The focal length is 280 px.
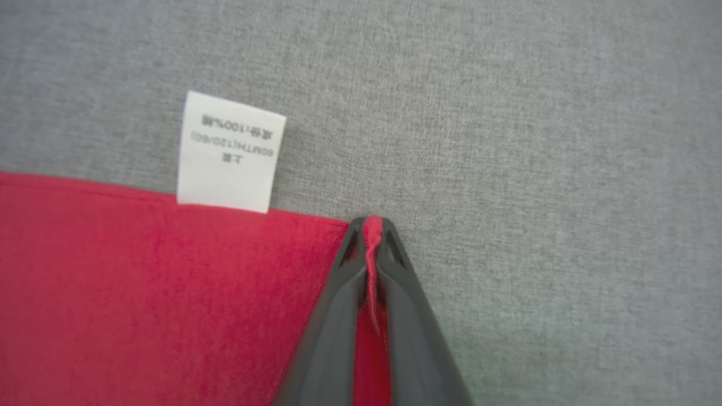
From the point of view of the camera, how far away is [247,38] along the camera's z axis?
0.095 m

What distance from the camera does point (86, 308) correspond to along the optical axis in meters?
0.079

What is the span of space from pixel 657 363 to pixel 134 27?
0.740 feet

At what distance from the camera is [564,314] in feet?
0.315

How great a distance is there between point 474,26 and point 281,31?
0.242 feet

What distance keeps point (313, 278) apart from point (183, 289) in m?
0.039

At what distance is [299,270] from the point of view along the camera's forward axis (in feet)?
0.287

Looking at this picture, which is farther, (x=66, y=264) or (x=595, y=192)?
(x=595, y=192)

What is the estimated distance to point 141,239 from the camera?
84mm

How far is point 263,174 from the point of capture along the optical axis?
8.6cm

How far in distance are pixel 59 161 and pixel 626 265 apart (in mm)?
198

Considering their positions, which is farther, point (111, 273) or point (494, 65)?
point (494, 65)

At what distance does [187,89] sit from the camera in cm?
9.0

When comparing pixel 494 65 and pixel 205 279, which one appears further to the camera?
pixel 494 65

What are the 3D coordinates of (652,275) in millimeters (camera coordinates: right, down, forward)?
(112, 28, 103)

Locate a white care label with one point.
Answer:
[229,153]

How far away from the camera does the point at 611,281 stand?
0.328 feet

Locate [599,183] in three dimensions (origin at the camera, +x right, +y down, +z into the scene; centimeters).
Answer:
(9.2, -0.7, 10.4)
